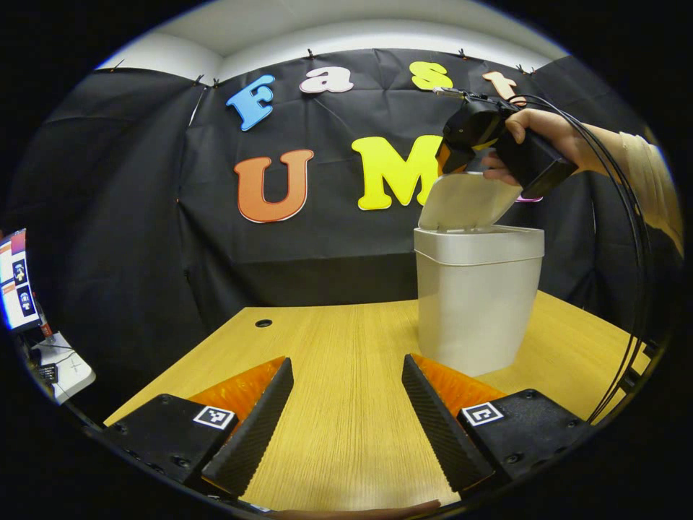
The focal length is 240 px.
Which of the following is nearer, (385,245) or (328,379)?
(328,379)

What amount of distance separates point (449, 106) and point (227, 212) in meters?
0.967

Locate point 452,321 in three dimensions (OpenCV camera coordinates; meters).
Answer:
(0.147, 0.096, 0.283)

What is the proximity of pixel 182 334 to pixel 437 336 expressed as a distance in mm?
850

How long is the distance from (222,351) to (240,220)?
1.608ft

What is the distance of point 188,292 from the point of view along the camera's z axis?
720mm

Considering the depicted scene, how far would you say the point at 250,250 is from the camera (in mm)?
730

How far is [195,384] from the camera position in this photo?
30.0 cm

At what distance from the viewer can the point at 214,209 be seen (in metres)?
0.713

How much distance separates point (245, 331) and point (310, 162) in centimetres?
62.9

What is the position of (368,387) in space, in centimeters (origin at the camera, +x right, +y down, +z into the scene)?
(3.6, 23.6, 32.4)

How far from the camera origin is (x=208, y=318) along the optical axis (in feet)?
2.517

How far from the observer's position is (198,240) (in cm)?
73.1

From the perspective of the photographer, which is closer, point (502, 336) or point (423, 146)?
point (502, 336)

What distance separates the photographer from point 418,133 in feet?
2.189

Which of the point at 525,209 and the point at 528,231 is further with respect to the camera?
the point at 525,209

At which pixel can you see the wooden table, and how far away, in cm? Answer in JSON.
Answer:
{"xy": [323, 405], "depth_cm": 28.3}

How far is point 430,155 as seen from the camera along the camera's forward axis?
26.46 inches
